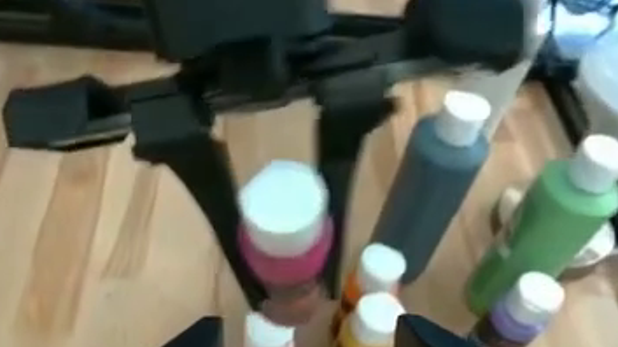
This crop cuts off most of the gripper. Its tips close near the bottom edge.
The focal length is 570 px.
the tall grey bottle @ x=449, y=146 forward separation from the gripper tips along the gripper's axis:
25.1 cm
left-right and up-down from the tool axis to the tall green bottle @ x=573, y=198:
right 17.0 cm, then down 3.5 cm
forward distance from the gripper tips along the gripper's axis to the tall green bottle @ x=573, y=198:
22.9 cm
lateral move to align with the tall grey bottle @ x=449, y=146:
right 9.9 cm
